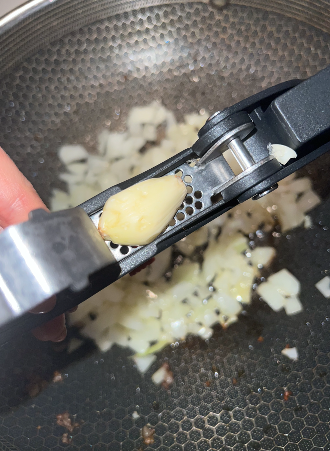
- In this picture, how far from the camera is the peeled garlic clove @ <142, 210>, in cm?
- That's 13.7 centimeters.
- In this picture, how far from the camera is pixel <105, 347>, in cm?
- That's 20.4 centimeters.
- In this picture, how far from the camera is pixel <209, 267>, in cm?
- That's 20.5 centimeters.
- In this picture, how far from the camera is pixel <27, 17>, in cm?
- That's 19.4 centimeters.
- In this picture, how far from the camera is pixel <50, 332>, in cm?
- That's 18.9 centimeters.
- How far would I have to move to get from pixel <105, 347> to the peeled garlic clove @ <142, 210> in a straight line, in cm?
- They're about 9.3 centimeters apart.
